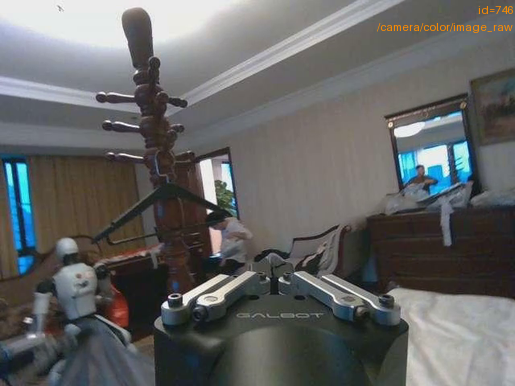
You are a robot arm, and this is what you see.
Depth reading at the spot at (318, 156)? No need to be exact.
About 3.9 m.
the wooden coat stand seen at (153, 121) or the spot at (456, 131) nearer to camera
Looks like the wooden coat stand seen at (153, 121).
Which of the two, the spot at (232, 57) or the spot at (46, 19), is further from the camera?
My answer is the spot at (232, 57).
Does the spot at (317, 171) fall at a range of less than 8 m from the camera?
Yes
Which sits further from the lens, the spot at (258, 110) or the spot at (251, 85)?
The spot at (258, 110) is farther.
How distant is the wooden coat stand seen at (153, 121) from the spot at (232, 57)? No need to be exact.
roughly 2.6 m
